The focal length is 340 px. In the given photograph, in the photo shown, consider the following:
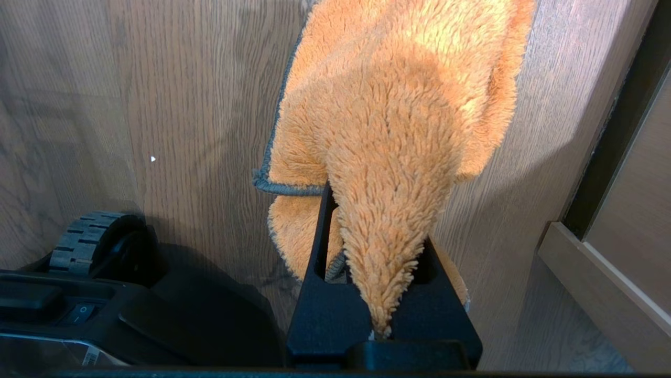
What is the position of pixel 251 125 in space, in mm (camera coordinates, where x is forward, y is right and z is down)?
(442, -113, -84)

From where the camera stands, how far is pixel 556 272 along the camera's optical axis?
0.46 m

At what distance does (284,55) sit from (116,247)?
1.150 ft

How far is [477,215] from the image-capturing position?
18.75 inches

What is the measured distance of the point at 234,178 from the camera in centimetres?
48.1

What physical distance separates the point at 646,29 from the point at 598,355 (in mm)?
532

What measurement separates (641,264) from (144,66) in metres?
0.62

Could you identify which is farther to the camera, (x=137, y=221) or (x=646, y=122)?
(x=137, y=221)

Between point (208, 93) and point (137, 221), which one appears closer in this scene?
point (208, 93)

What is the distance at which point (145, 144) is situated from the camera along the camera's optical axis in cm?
46.6

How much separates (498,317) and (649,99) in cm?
37.7

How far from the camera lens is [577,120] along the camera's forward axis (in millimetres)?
416

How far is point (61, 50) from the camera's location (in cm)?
41.9

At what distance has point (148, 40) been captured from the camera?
405mm

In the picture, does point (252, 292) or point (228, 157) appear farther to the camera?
point (252, 292)

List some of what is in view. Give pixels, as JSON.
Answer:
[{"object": "fluffy orange-yellow cloth", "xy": [398, 116]}]

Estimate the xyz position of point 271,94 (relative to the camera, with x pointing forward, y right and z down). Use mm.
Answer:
(421, -83, -119)

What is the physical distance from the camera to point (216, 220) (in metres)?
0.51
